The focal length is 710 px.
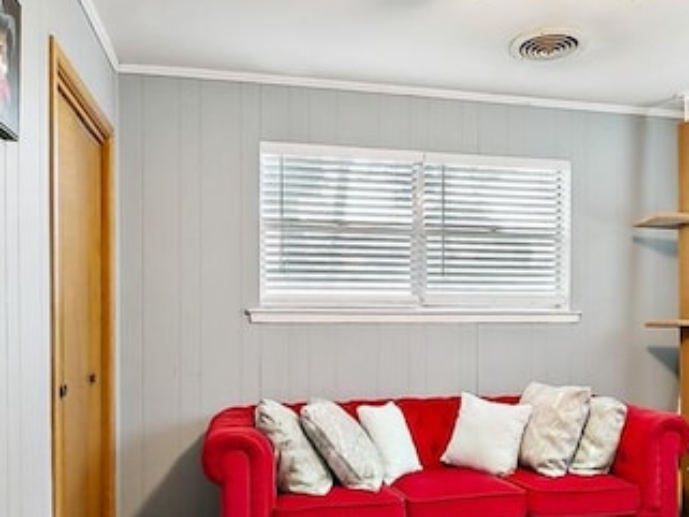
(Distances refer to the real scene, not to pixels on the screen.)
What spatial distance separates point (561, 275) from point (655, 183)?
0.86 m

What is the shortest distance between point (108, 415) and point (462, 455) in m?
1.78

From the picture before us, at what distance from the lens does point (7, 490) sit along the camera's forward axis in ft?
6.27

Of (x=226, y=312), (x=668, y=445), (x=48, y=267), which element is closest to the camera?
(x=48, y=267)

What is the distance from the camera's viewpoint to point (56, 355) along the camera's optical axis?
246 cm

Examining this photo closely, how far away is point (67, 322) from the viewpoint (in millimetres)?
2791

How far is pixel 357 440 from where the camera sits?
3102 mm

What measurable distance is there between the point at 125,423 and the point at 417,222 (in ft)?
6.32

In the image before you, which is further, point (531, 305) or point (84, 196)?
point (531, 305)

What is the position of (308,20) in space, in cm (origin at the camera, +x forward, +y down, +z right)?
(321, -102, -15)

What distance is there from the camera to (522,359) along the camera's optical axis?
4.07 m

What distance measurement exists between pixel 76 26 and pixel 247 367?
1.80 meters

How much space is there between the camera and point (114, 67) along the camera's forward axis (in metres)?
3.76

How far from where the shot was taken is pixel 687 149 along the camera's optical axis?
401 cm

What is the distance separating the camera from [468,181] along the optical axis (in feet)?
13.6

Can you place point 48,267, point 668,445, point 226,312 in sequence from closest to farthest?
point 48,267, point 668,445, point 226,312

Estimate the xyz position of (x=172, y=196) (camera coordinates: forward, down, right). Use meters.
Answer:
(3.82, -0.31, -0.90)

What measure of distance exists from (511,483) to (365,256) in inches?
58.3

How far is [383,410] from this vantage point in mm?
3441

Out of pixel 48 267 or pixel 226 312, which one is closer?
pixel 48 267

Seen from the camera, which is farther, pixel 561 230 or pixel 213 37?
pixel 561 230

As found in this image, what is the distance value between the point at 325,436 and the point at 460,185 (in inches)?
70.5

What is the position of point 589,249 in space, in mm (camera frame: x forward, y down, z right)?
(4235, -45, 1480)
